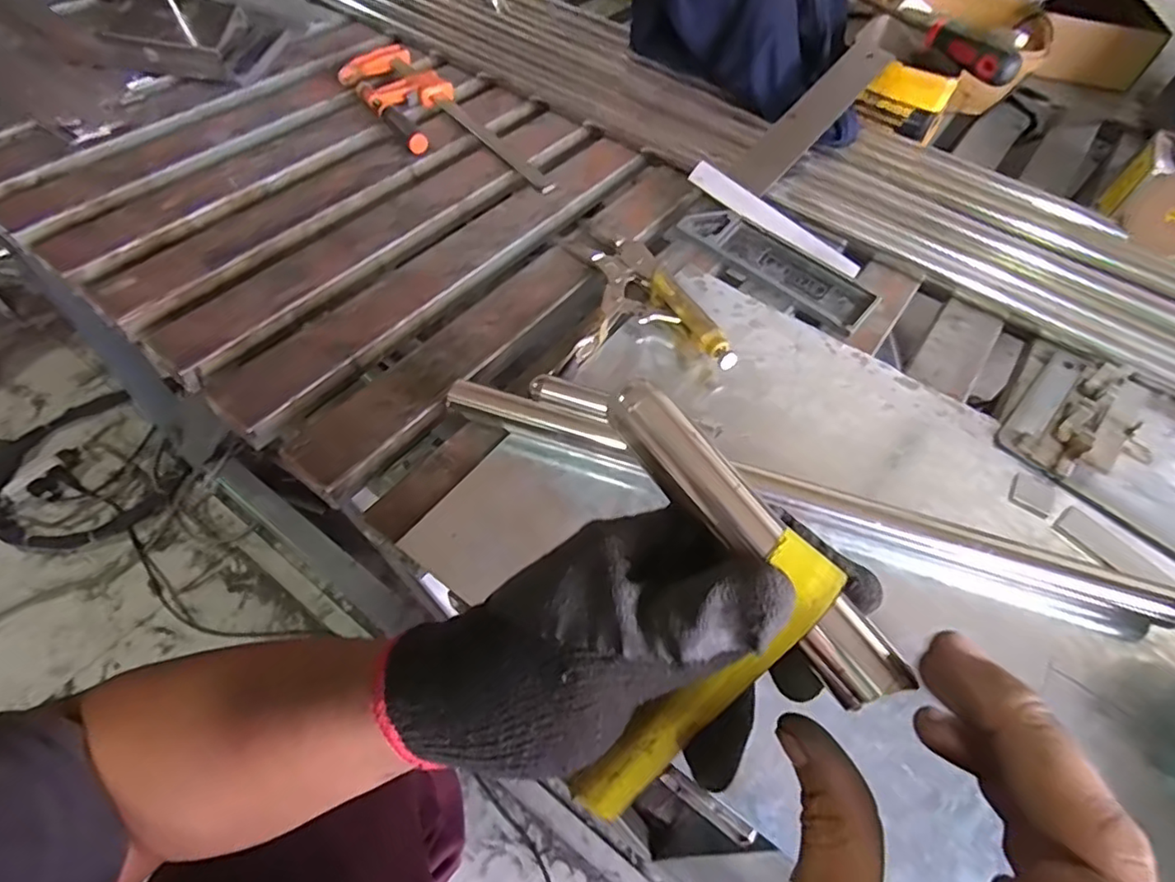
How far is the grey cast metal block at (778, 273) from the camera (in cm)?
53.2
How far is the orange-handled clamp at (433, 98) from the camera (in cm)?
62.9
